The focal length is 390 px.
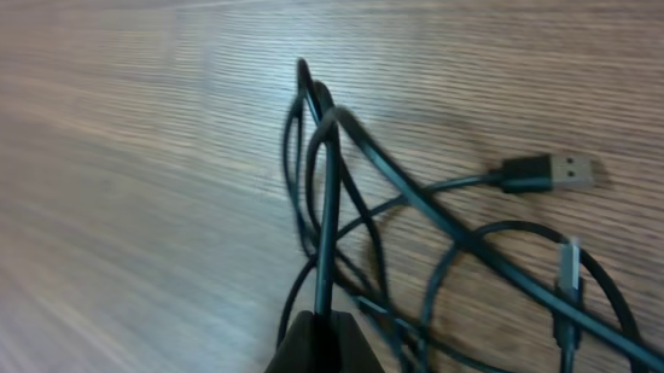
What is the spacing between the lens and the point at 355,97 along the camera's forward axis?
0.626 feet

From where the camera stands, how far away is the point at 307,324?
0.274ft

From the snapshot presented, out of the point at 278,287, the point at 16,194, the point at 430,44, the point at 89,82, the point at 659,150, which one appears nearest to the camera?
the point at 659,150

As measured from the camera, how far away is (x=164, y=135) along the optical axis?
0.258 meters

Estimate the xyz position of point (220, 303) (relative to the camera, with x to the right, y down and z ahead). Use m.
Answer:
(-0.066, 0.069, 0.230)

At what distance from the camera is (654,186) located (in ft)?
0.442

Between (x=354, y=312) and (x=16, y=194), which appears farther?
(x=16, y=194)

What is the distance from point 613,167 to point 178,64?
9.53 inches

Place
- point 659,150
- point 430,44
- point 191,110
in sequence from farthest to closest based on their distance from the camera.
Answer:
1. point 191,110
2. point 430,44
3. point 659,150

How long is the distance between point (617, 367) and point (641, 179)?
0.220 feet

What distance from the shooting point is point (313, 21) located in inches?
8.02

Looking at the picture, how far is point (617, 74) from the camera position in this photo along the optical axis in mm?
141

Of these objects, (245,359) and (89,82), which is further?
(89,82)

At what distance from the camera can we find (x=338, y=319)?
0.086m

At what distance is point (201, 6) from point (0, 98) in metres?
0.278

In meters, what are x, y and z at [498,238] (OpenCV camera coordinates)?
(0.067, 0.021, 0.158)

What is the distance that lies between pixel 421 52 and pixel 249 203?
0.395 feet

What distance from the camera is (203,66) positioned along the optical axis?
242 mm

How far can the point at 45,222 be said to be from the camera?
330 millimetres

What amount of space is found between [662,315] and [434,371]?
0.279 feet

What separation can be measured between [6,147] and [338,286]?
372 millimetres

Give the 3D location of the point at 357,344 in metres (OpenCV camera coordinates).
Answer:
(0.005, 0.030, 0.074)

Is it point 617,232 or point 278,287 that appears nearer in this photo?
point 617,232
